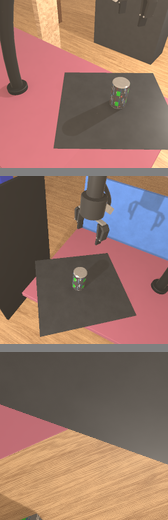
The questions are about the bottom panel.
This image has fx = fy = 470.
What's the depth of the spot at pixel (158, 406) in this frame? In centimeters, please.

around 48.8 centimeters

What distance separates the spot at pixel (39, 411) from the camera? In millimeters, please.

around 498 millimeters

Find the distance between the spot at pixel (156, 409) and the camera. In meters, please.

around 0.490 meters

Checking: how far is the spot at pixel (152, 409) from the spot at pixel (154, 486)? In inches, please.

around 38.9 inches

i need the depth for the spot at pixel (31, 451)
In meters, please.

around 1.396 meters

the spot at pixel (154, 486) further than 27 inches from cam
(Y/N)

Y

